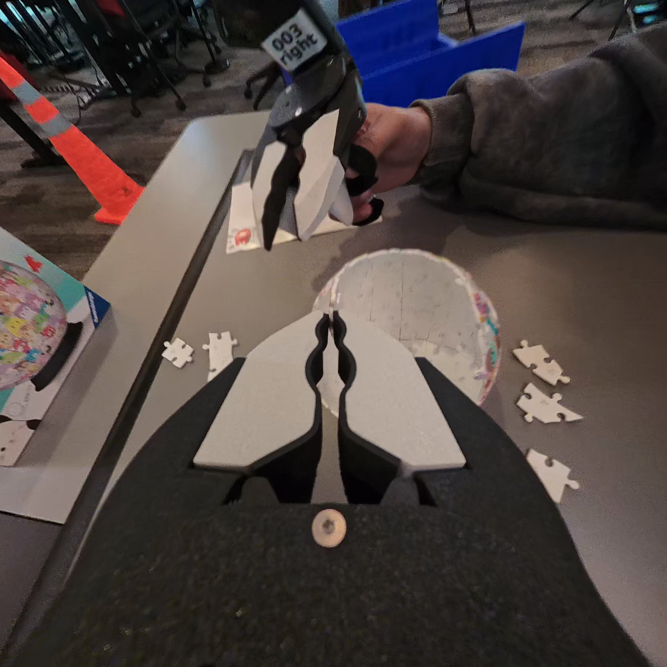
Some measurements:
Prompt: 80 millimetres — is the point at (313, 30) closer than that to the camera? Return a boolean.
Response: false

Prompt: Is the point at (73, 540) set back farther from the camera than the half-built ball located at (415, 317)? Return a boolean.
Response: true

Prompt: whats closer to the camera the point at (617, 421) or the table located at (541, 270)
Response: In the comparison between the point at (617, 421) and the table located at (541, 270), the closer to the camera is the point at (617, 421).

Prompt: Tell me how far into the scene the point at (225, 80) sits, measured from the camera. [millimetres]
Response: In camera coordinates, the point at (225, 80) has a depth of 2400 millimetres.

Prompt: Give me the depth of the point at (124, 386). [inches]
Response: The distance between the lens and the point at (124, 386) is 11.7 inches.

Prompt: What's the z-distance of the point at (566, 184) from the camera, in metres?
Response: In camera coordinates, the point at (566, 184) has a depth of 0.285 metres.

